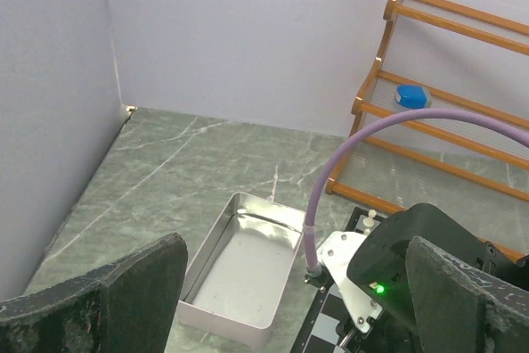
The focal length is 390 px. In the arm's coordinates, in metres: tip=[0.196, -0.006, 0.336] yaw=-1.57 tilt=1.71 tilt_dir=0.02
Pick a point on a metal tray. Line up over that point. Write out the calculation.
Metal tray: pixel (240, 267)
Spot straight below the gripper: below the image
Offset right in the image ≈ -0.029 m
Offset up in the image ≈ 0.219 m
Image right, in the arm's axes = (cos(yaw), sin(yaw)) = (cos(-1.57), sin(-1.57)) = (0.001, -1.000)
Image up, in the arm's axes = (-sin(yaw), cos(yaw)) = (1.000, 0.001)
Move = offset right × image right + offset up × image up = -0.029 × (0.001, -1.000) + 0.219 × (1.000, 0.001) = (0.219, 0.029) m
Target = tip + move = (0.196, -0.006) + (0.219, 0.029) = (0.415, 0.023) m
Length of the move = √(0.219² + 0.029²) = 0.221 m
Lined up to begin with (within 0.02 m)? 0.221 ≥ 0.02, so no
